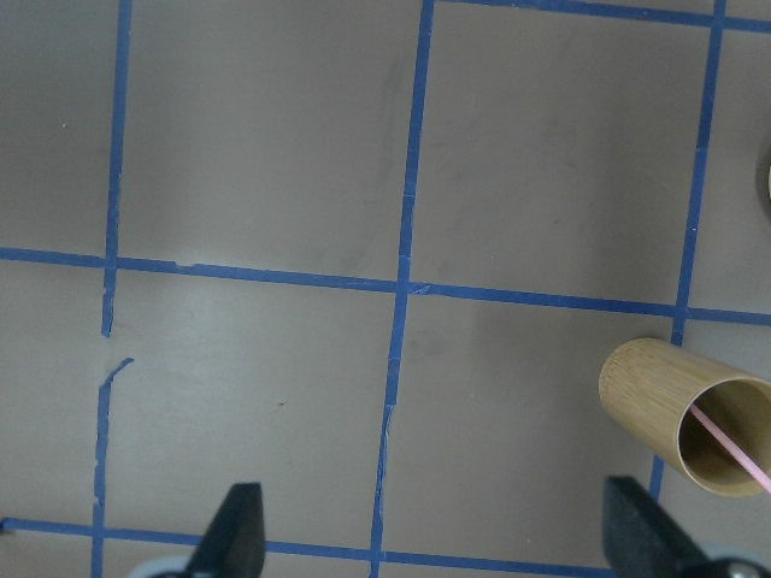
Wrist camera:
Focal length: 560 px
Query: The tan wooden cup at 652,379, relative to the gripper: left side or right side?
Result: right
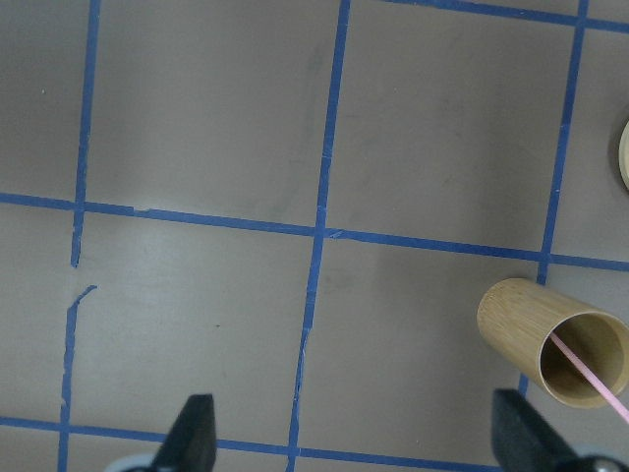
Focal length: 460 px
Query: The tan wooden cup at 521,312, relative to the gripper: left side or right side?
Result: right
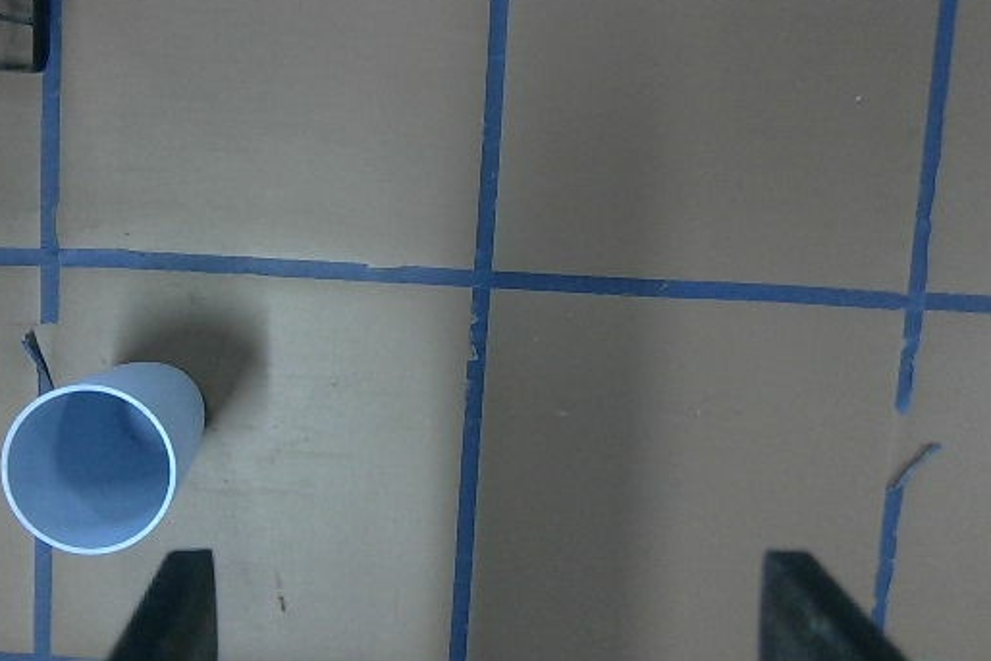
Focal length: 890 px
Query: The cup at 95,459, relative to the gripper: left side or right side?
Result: left
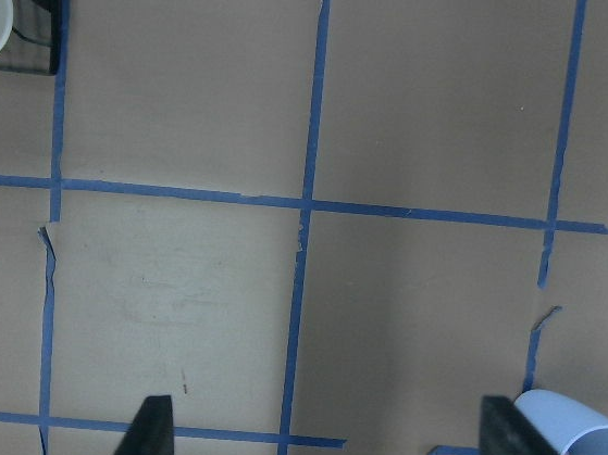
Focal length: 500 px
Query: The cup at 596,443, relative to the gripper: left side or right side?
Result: right
